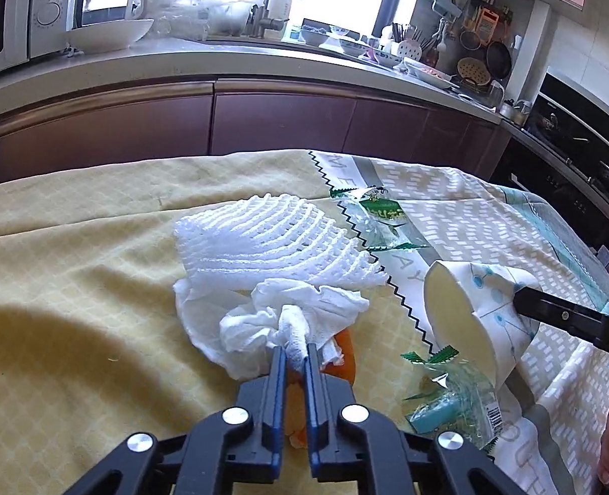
**Question:** Pixel <243, 300> and pixel <241, 419>: which of them is farther from the lens?
**Answer:** pixel <243, 300>

**Question:** Work out how far pixel <181, 194> is from the camera's viewpoint. Use cm.
**Answer:** 23.3

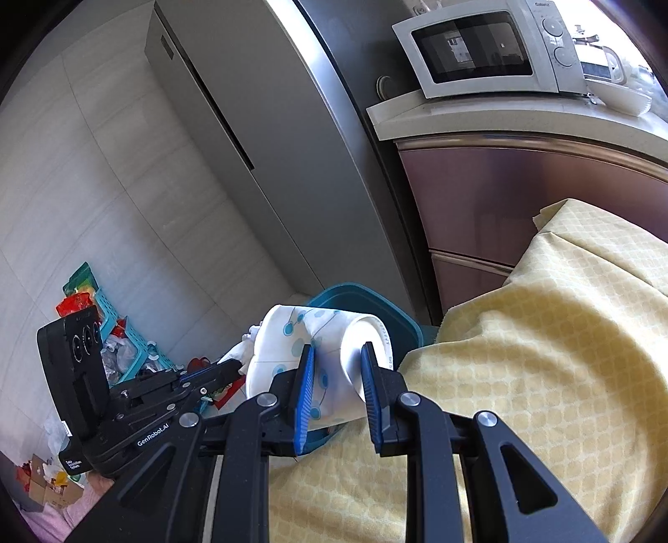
**Question:** Pixel <136, 414> and pixel <187, 437>: which of them is farther from the lens?
**Answer:** pixel <136, 414>

**Question:** Work out how far pixel <297, 115> is from the camera's viewpoint. Use cm.
**Answer:** 48.9

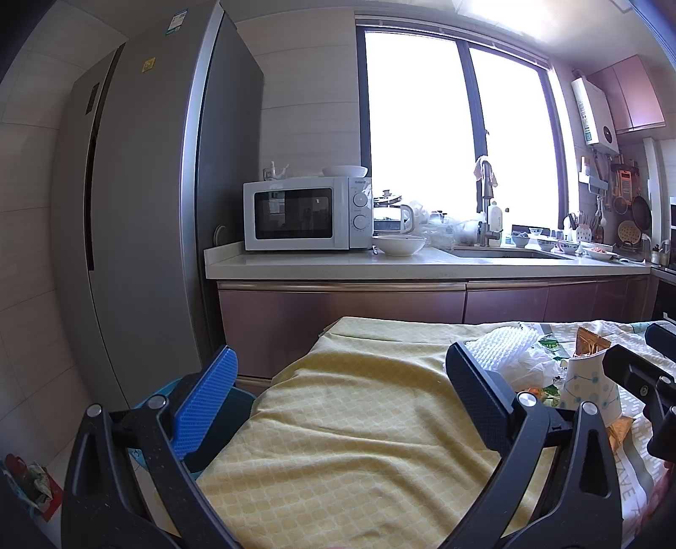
**Question:** Pixel <414, 121> and pixel <409, 391>: which of them is farther from the lens?
**Answer:** pixel <414, 121>

**Question:** Work out how far pixel <164, 460> is from the camera's viewpoint. Use cm.
**Answer:** 3.9

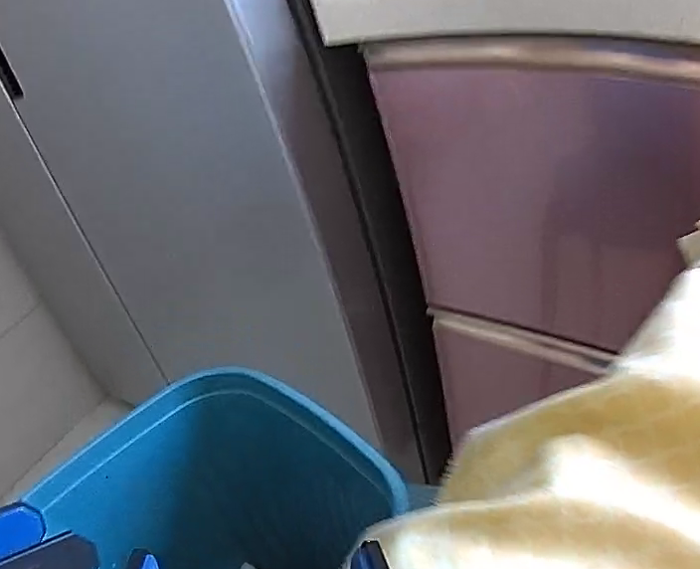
**Question:** Pixel <289, 341> and pixel <586, 120>: which of them is farther from the lens?
**Answer:** pixel <289, 341>

**Question:** Work out how far pixel <171, 218> is from the camera's viewpoint. Use cm.
**Answer:** 77.5

